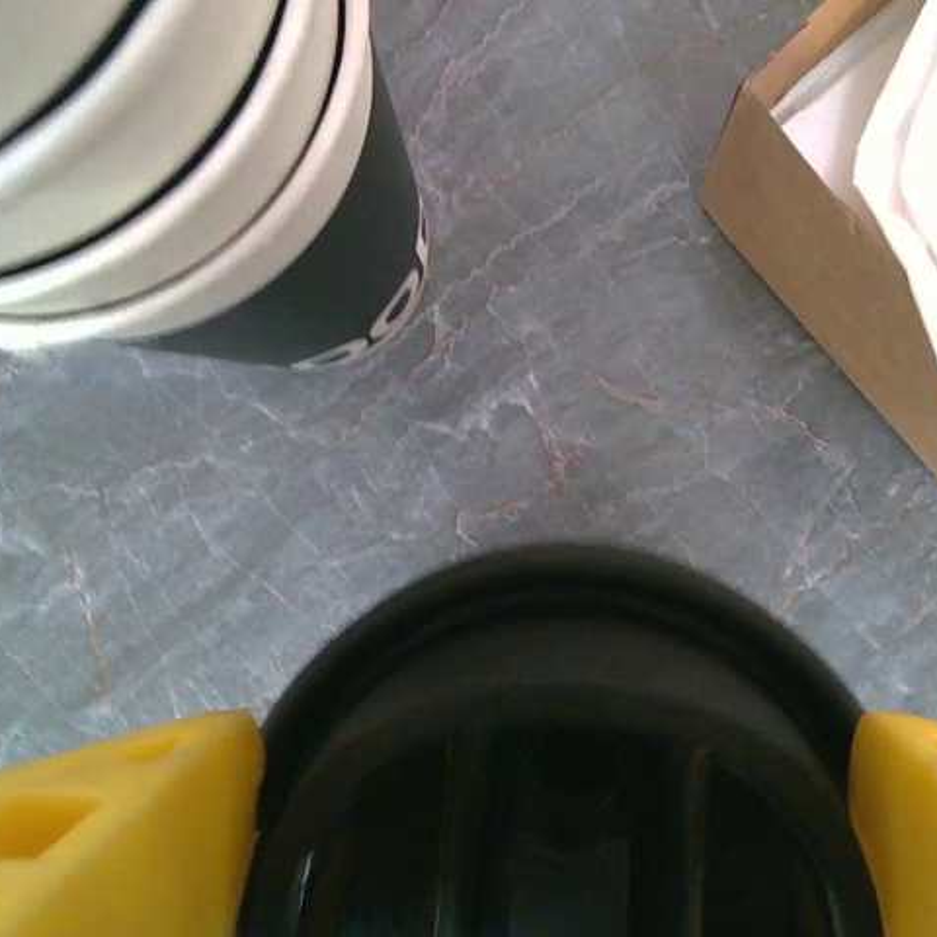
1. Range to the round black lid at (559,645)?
0.088 meters.
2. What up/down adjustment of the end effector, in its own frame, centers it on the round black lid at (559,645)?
Up: 0.015 meters.
